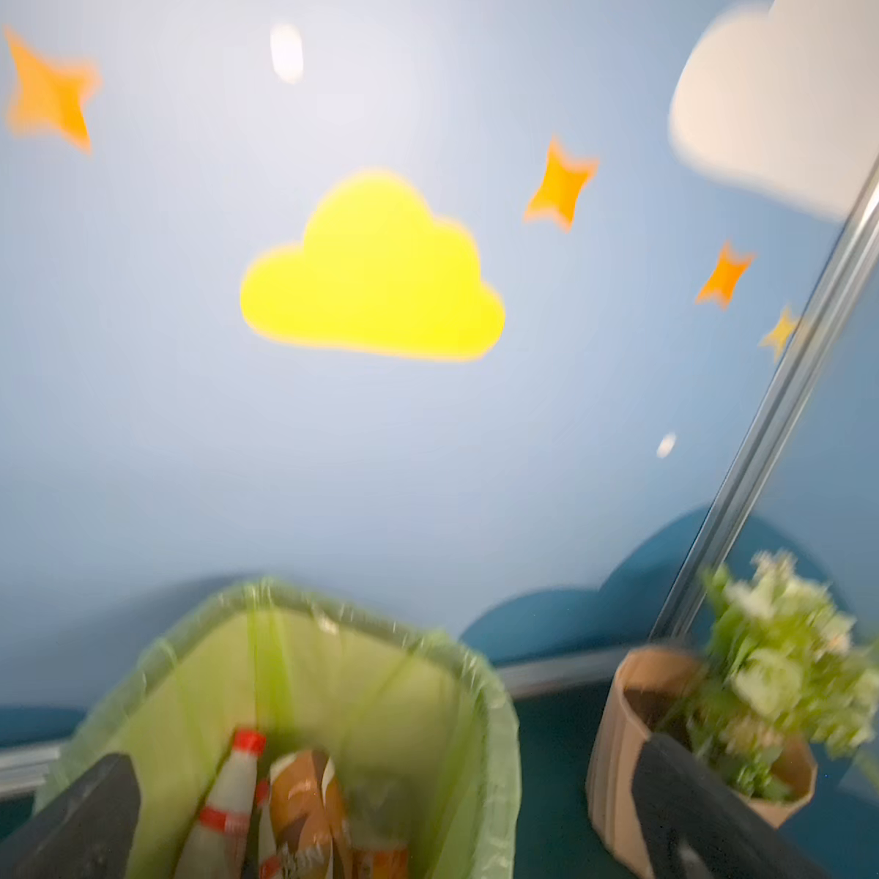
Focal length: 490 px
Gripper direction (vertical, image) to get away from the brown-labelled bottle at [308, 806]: up.
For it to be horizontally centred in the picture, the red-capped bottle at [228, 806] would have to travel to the right.
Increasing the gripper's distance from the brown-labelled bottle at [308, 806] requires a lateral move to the right.
